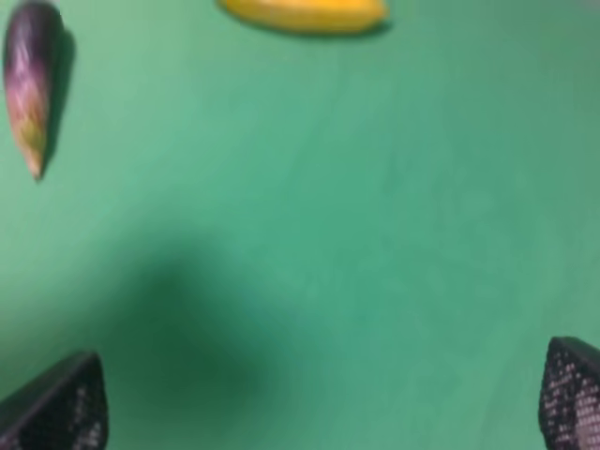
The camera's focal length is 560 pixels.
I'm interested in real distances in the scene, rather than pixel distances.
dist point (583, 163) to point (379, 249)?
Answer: about 19 cm
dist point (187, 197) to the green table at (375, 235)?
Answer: about 15 cm
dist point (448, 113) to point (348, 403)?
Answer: about 27 cm
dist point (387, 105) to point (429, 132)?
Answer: about 5 cm
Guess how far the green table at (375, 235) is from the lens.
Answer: about 43 cm
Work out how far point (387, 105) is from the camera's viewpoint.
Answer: about 50 cm
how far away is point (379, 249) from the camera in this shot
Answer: about 42 cm
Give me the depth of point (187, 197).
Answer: about 45 cm
